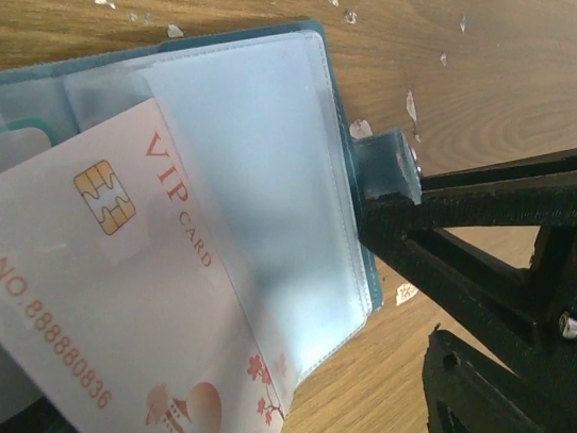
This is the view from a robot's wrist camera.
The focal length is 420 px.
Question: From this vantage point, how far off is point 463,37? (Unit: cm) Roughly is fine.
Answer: 20

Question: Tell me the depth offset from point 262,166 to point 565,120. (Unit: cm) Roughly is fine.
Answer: 21

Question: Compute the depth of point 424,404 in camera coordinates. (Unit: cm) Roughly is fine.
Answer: 20

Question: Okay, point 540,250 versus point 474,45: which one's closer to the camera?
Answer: point 540,250

